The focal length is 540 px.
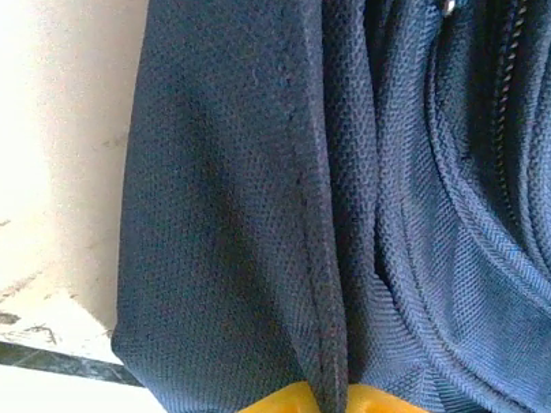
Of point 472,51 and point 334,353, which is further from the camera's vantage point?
point 472,51

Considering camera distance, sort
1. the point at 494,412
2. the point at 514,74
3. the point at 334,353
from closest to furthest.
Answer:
1. the point at 334,353
2. the point at 514,74
3. the point at 494,412

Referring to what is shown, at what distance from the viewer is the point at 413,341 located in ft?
0.380

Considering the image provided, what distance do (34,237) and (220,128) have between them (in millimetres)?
36

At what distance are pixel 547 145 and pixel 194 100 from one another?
0.081m

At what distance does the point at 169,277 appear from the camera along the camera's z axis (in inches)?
3.78

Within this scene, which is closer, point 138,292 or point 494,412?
point 138,292

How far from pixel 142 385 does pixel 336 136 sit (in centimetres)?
6.5

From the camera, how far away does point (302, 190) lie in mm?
82

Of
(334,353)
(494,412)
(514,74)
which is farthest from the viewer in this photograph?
(494,412)

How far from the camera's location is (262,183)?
8.5 centimetres

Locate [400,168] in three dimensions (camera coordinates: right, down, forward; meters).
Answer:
(0.026, -0.008, 0.109)

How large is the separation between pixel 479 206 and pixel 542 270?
29 millimetres

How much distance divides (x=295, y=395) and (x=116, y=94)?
0.194 ft

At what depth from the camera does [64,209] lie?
95 millimetres

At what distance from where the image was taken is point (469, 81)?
0.384ft

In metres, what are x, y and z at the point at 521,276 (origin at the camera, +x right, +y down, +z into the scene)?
(0.065, 0.018, 0.136)

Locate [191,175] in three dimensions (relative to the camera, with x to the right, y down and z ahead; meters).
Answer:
(-0.014, -0.005, 0.091)

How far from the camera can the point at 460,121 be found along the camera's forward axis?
0.118m

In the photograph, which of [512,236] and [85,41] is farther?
[512,236]

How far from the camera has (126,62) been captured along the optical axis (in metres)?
0.097

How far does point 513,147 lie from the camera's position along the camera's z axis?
0.390 ft
